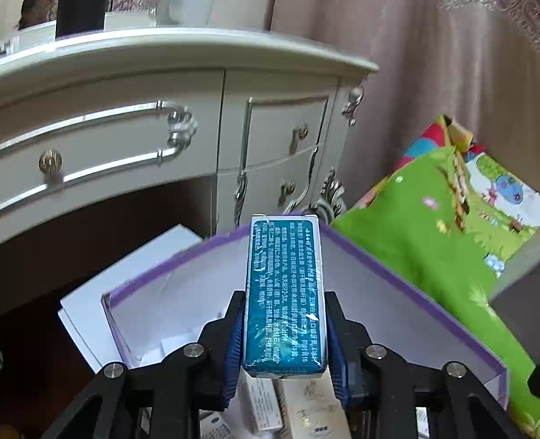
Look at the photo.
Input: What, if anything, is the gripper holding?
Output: The gripper is holding a small rectangular teal box between its black fingers.
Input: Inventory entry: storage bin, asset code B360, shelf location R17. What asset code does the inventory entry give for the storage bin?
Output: The asset code given for the storage bin is B360.
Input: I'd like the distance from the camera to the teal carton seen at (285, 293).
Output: The depth is 10.0 cm.
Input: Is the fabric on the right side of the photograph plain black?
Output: No, it is bright green with colourful patterns.
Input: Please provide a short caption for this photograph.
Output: A gripper works above an open bin in a bedroom, beside a pale piece of furniture with ornate handles.
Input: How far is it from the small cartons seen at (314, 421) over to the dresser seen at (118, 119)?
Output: They're about 35.6 cm apart.
